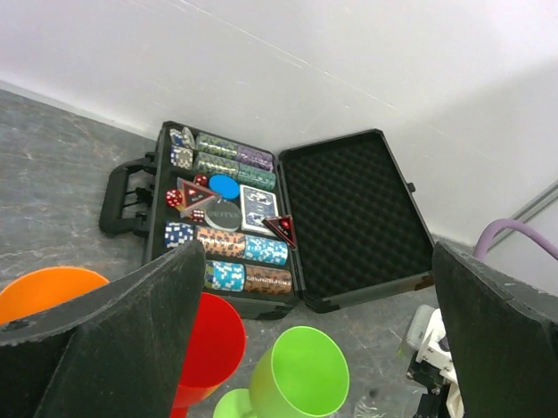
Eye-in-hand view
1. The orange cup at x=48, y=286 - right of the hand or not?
Nope.
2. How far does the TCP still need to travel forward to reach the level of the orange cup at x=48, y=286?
5.7 cm.
